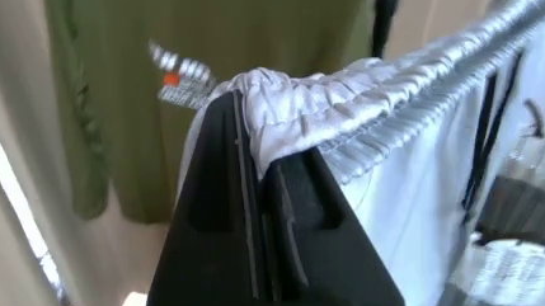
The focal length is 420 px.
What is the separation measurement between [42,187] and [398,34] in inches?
31.78

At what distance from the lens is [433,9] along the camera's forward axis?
3.250 ft

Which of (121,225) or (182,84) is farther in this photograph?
(121,225)

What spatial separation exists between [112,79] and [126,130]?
7.9 cm

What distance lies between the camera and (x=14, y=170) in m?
0.599

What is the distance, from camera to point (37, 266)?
0.734 meters

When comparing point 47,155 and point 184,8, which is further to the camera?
point 47,155

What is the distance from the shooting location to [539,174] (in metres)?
0.998

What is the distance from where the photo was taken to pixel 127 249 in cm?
88.5

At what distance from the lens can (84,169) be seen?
2.162 ft

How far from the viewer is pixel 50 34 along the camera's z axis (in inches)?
19.61

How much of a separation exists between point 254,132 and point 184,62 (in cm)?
37.7

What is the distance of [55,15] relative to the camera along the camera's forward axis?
486mm

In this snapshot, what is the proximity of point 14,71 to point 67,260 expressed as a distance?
0.396m

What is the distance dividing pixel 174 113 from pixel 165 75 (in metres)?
0.052

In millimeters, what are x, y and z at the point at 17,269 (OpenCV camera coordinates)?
(-467, 216, 722)

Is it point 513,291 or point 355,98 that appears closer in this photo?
point 355,98

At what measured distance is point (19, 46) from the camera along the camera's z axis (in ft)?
1.703

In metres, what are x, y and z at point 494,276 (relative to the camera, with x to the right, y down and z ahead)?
(0.359, 0.200, 0.753)

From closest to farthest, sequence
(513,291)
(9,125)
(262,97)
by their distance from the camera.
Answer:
1. (262,97)
2. (9,125)
3. (513,291)

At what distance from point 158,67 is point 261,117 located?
39.7 centimetres

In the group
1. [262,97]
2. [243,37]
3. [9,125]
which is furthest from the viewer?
[9,125]

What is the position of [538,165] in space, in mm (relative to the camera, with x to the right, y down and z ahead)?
(568, 24, 989)
